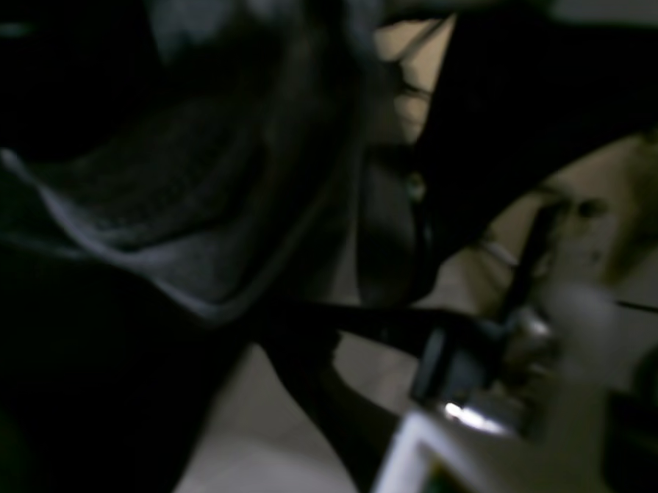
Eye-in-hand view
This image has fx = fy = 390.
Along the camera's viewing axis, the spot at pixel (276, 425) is 9.6 inches out.
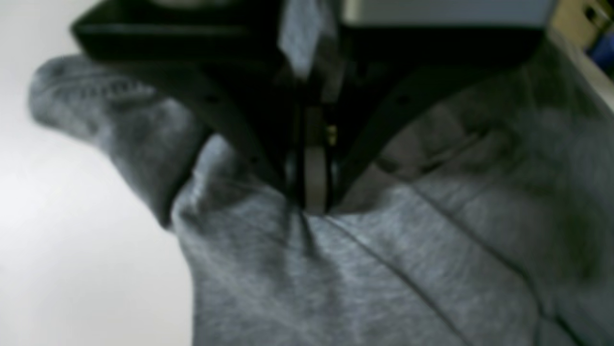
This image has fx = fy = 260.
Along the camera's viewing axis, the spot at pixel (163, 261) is 4.8 inches out.
